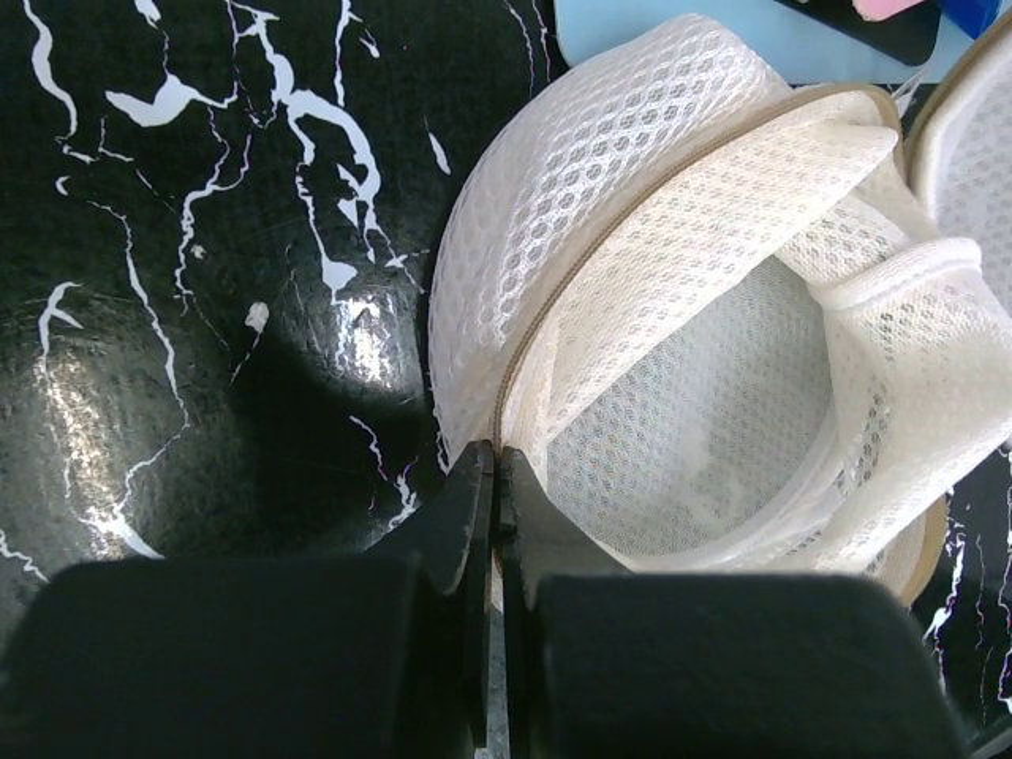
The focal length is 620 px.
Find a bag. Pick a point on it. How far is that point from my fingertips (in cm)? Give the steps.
Where the fingertips would meet: pixel (500, 465), depth ≈ 14.9 cm
Bag: pixel (796, 380), depth ≈ 19.7 cm
Ahead = object depth - fingertip depth = 19.7 - 14.9 = 4.8 cm
Right of the fingertips ≈ 9.4 cm
Down from the fingertips ≈ -2.1 cm
Total distance = √(ahead² + right² + down²) = √(4.8² + 9.4² + (-2.1)²) = 10.8 cm
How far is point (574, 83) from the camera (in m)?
0.14
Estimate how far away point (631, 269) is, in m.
0.14
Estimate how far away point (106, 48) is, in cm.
12.3
